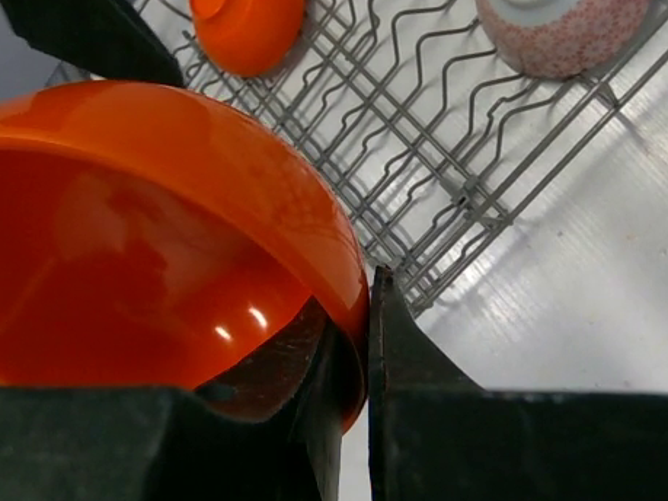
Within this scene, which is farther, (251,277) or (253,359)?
(251,277)

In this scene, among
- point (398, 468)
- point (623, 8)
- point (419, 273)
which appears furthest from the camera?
point (419, 273)

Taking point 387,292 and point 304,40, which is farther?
point 304,40

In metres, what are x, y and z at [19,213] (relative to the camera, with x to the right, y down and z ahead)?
(-0.082, -0.010, 0.155)

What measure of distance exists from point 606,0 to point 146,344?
30.5 cm

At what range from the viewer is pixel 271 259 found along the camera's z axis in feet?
0.578

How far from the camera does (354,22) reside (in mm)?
464

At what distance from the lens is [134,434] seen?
0.034 meters

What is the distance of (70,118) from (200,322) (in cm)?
9.7

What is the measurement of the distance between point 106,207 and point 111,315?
3.4cm

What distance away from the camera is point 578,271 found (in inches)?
14.45

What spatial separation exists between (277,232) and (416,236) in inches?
13.30

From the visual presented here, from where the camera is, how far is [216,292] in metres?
0.184

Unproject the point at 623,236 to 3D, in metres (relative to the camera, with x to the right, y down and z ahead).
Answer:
(0.185, -0.009, 0.351)

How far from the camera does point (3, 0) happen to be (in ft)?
0.616

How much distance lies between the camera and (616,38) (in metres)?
0.330

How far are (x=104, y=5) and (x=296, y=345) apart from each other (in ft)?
0.413

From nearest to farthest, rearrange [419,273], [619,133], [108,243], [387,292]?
[387,292], [108,243], [619,133], [419,273]

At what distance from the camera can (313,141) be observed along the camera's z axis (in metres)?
0.483

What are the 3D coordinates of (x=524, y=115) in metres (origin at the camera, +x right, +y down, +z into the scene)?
(0.134, -0.094, 0.387)

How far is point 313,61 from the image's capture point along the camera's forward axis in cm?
49.1

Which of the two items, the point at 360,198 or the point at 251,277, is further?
the point at 360,198

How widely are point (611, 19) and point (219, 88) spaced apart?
0.359 meters
